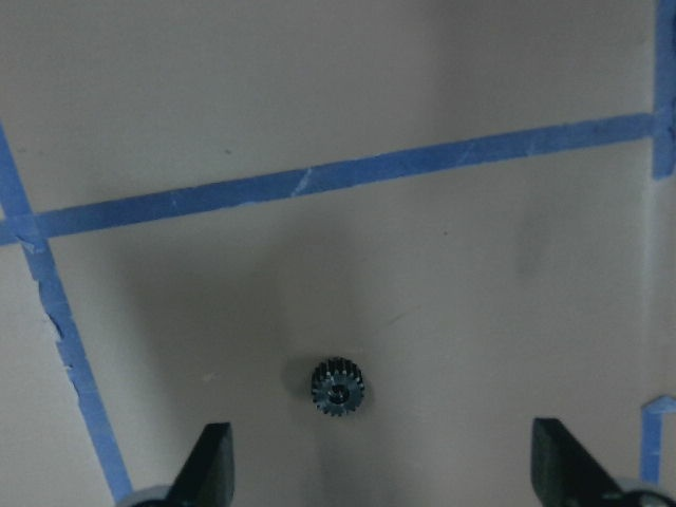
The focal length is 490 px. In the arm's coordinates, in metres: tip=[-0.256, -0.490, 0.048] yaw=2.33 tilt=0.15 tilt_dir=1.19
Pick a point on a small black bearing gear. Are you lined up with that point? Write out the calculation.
Small black bearing gear: at (336, 377)
Where the gripper would land: (364, 365)
Offset right in the picture ≈ -0.012 m
Offset up in the picture ≈ 0.000 m
Picture right, in the arm's axes = (cos(yaw), sin(yaw)) = (cos(2.33), sin(2.33)) = (-0.688, 0.725)
Picture up, in the arm's axes = (-sin(yaw), cos(yaw)) = (-0.725, -0.688)
Move = offset right * picture right + offset up * picture up = -0.012 * (-0.688, 0.725) + 0.000 * (-0.725, -0.688) = (0.008, -0.009) m
Target = tip + move = (-0.256, -0.490) + (0.008, -0.009) = (-0.248, -0.499) m
Length of the move = sqrt(0.008^2 + (-0.009)^2) = 0.012 m
Lined up (within 0.02 m)? 0.012 < 0.02, so yes
